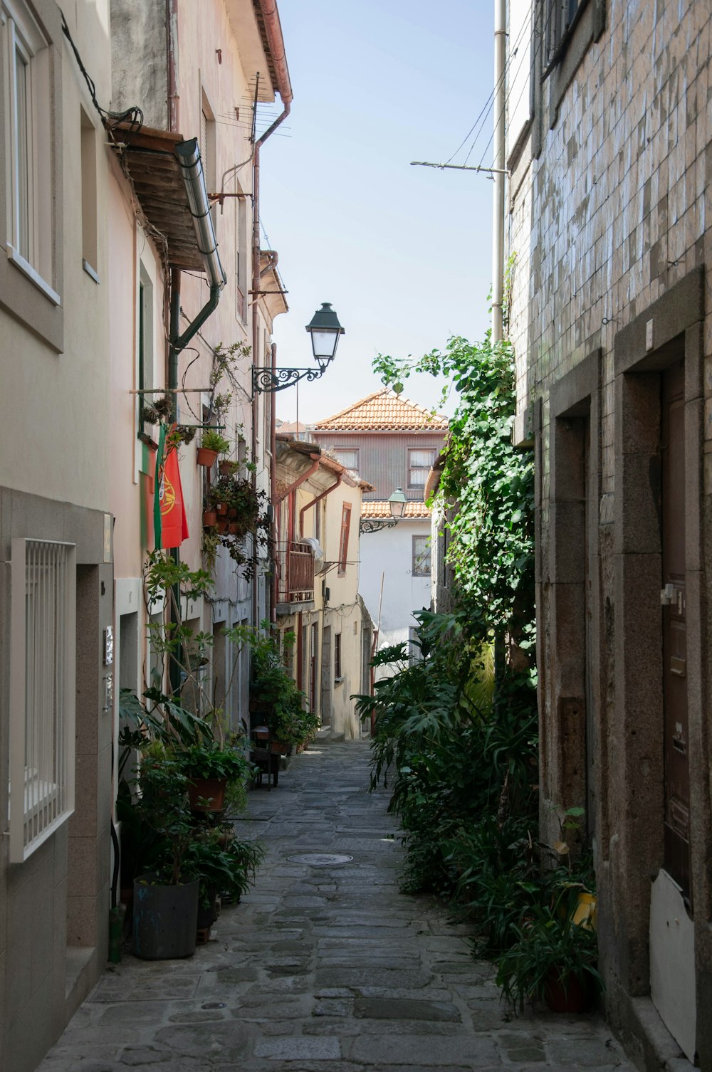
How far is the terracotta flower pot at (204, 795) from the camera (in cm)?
821.9
